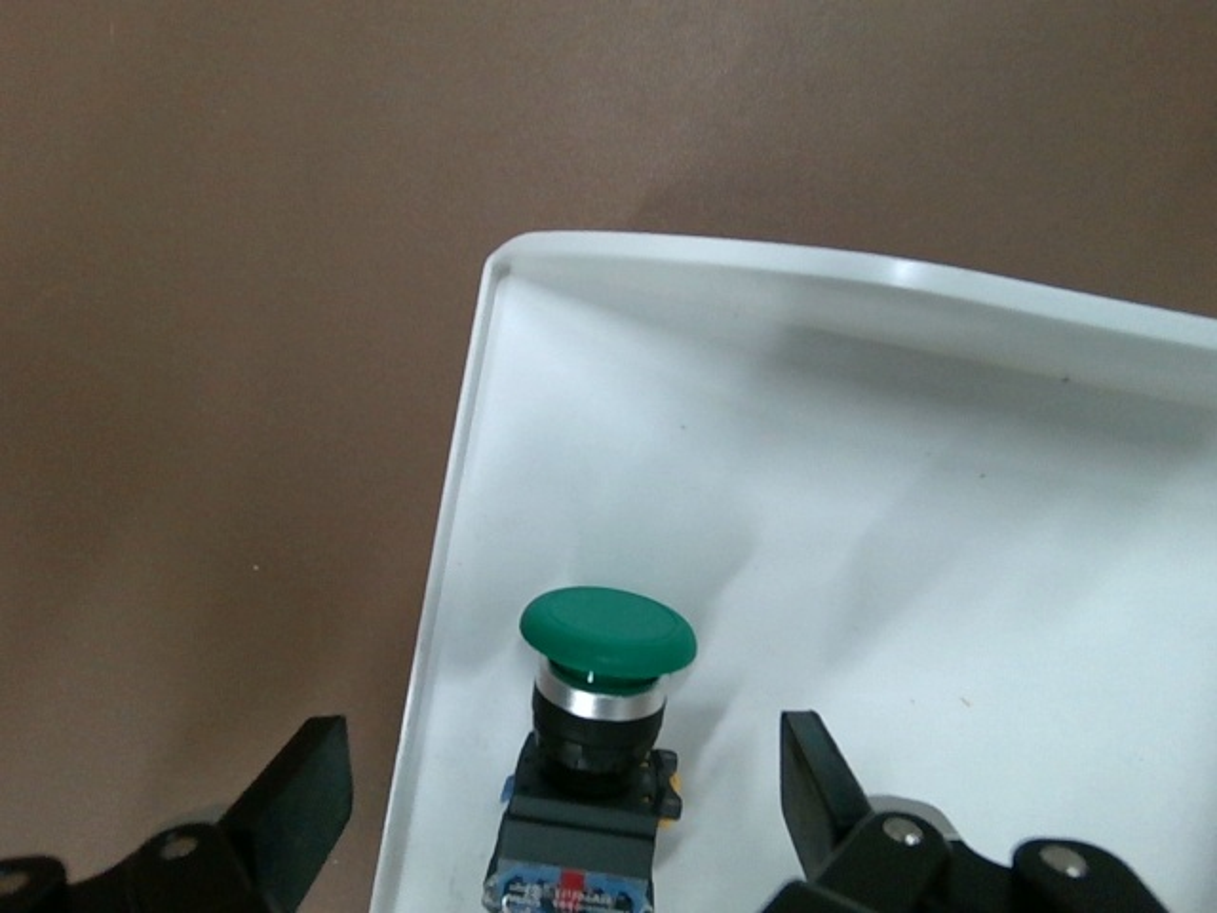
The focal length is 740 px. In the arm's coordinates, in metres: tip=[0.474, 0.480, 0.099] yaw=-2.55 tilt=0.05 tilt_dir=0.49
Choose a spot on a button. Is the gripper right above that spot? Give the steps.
Button: at (605, 657)
Spot straight below the gripper: (564, 727)
Error right in the image ≈ 0.011 m
Error up in the image ≈ 0.023 m
Image right, in the arm's axes = (cos(yaw), sin(yaw)) = (cos(-2.55), sin(-2.55)) = (-0.830, -0.558)
Image up, in the arm's axes = (-sin(yaw), cos(yaw)) = (0.558, -0.830)
Move = error right * image right + error up * image up = 0.011 * (-0.830, -0.558) + 0.023 * (0.558, -0.830) = (0.004, -0.025) m
Target = tip + move = (0.474, 0.480) + (0.004, -0.025) = (0.478, 0.455) m
Length of the move = sqrt(0.004^2 + (-0.025)^2) = 0.025 m
Lined up (within 0.02 m)? 0.025 >= 0.02, so no
